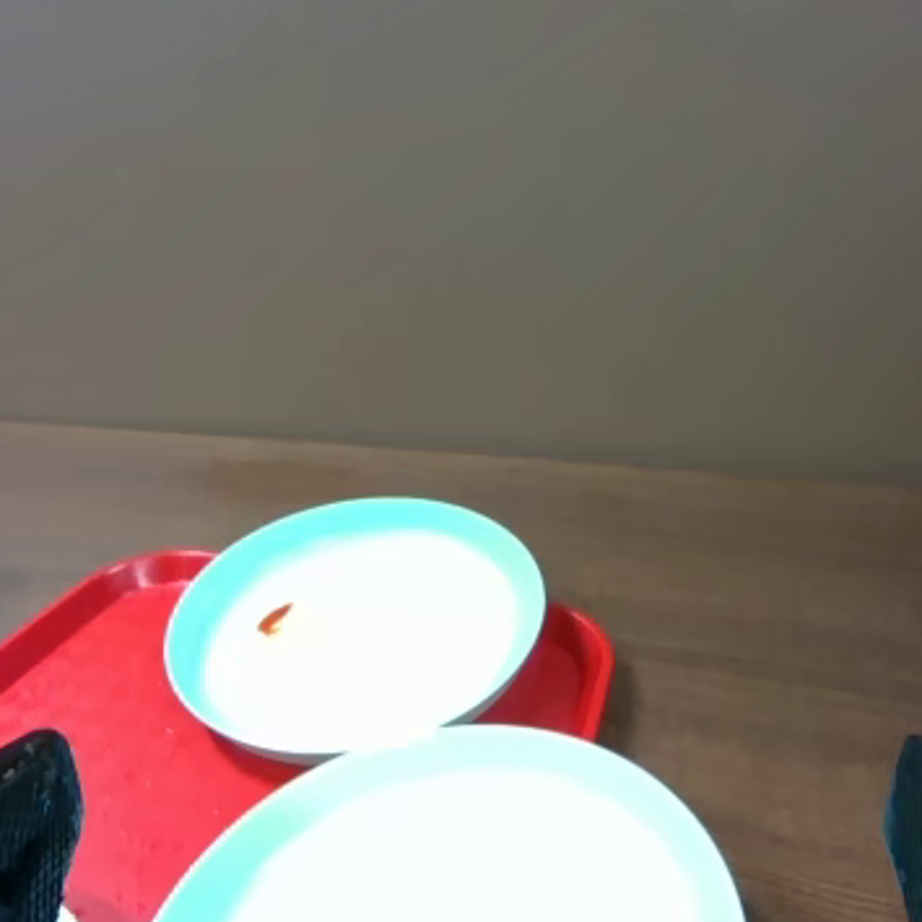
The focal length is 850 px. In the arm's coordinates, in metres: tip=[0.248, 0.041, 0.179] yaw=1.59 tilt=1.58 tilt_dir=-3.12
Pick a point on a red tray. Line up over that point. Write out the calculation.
Red tray: at (71, 676)
Going straight down, the gripper lands: below the image
Offset right in the image ≈ -0.212 m
Offset up in the image ≈ 0.264 m
Image right, in the arm's axes = (cos(yaw), sin(yaw)) = (cos(1.59), sin(1.59)) = (-0.019, 1.000)
Image up, in the arm's axes = (-sin(yaw), cos(yaw)) = (-1.000, -0.019)
Move = offset right × image right + offset up × image up = -0.212 × (-0.019, 1.000) + 0.264 × (-1.000, -0.019) = (-0.260, -0.217) m
Target = tip + move = (0.248, 0.041) + (-0.260, -0.217) = (-0.012, -0.176) m
Length of the move = √((-0.260)² + (-0.217)²) = 0.339 m
Lined up before moving (within 0.02 m)? 0.339 ≥ 0.02, so no
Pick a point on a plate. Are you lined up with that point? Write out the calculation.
Plate: at (354, 624)
Going straight down, the gripper lands: below the image
Offset right in the image ≈ -0.073 m
Offset up in the image ≈ 0.286 m
Image right, in the arm's axes = (cos(yaw), sin(yaw)) = (cos(1.59), sin(1.59)) = (-0.019, 1.000)
Image up, in the arm's axes = (-sin(yaw), cos(yaw)) = (-1.000, -0.019)
Move = offset right × image right + offset up × image up = -0.073 × (-0.019, 1.000) + 0.286 × (-1.000, -0.019) = (-0.285, -0.078) m
Target = tip + move = (0.248, 0.041) + (-0.285, -0.078) = (-0.037, -0.037) m
Length of the move = √((-0.285)² + (-0.078)²) = 0.295 m
Lined up (within 0.02 m)? 0.295 ≥ 0.02, so no
